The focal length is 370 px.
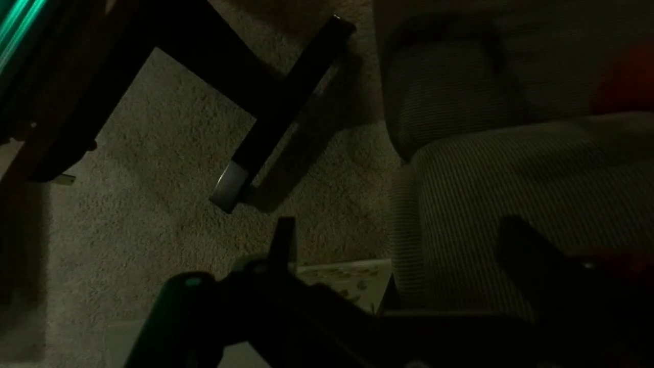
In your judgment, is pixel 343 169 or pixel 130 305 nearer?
pixel 343 169

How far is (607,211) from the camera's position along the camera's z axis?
341mm

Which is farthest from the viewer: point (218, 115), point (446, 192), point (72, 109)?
point (218, 115)

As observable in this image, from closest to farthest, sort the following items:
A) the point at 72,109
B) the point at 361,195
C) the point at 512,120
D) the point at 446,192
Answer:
the point at 446,192, the point at 72,109, the point at 512,120, the point at 361,195

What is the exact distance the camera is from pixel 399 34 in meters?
0.68

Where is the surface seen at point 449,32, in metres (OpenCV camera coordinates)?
(0.216, -0.275, 0.672)

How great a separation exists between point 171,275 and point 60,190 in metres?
0.51

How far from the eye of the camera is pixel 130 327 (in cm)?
35.8

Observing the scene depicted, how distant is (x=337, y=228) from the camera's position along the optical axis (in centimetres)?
106.3

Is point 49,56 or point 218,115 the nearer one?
point 49,56

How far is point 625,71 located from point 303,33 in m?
0.84

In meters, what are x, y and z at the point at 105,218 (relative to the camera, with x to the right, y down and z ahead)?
(-0.729, 0.105, 1.223)

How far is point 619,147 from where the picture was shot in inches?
15.13

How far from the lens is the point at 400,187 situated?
532mm

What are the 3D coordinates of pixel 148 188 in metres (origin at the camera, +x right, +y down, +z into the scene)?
(-0.575, 0.006, 1.198)

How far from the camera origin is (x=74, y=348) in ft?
3.95

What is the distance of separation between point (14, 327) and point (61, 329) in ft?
0.62

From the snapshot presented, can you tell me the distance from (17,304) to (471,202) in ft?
5.02

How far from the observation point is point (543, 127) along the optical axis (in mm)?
467

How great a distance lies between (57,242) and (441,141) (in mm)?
1310

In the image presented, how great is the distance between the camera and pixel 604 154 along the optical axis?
15.03 inches

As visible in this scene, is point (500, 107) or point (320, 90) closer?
point (500, 107)

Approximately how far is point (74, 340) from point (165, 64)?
0.94 meters
